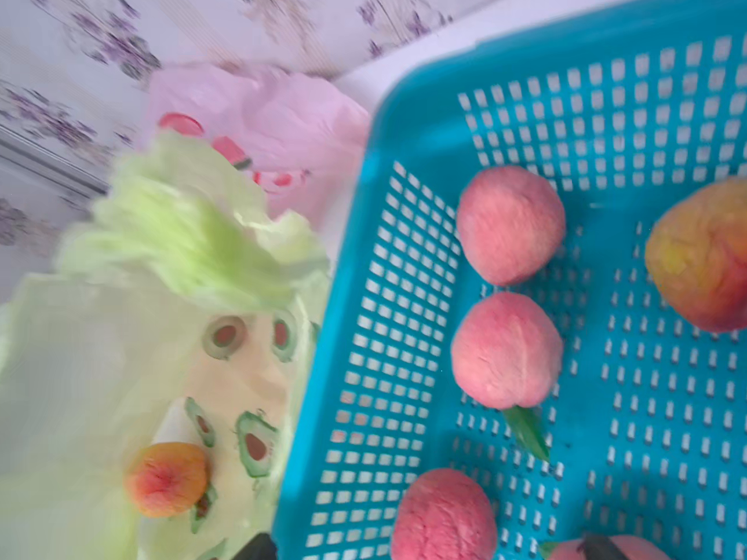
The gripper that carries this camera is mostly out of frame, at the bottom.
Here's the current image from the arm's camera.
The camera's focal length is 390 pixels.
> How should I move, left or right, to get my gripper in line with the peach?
Left
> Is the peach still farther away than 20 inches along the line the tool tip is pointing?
No
